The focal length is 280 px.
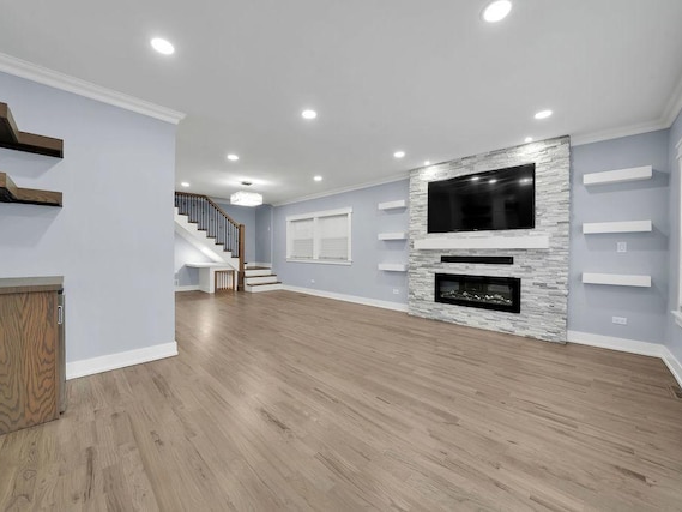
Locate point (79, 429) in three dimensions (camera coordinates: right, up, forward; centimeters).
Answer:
(-176, -117, 180)

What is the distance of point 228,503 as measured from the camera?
1.32 m

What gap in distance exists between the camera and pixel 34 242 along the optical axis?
2303 millimetres

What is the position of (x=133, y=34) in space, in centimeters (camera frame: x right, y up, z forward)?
(-153, 162, 198)

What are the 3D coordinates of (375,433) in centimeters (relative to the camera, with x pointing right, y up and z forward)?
(22, -119, 192)

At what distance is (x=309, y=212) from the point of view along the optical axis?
8.15 m

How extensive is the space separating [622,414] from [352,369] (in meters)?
2.13

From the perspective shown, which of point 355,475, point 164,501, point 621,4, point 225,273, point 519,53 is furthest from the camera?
point 225,273

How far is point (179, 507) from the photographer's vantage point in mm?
1279

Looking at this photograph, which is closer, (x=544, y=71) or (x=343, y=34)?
(x=343, y=34)

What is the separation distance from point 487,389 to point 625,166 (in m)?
3.48

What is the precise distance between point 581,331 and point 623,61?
320 cm

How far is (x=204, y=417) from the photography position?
6.56ft

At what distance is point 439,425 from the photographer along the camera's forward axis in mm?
2051

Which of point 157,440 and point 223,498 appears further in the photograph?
point 157,440

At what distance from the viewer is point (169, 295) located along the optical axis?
3111mm

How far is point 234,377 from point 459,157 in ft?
15.4

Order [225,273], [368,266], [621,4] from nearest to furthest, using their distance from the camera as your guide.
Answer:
[621,4] < [368,266] < [225,273]

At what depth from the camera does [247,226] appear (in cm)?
994

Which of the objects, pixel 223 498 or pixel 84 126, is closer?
pixel 223 498

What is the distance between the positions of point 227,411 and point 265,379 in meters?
0.58

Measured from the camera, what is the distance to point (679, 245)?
3173 millimetres

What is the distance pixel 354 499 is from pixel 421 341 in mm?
2803
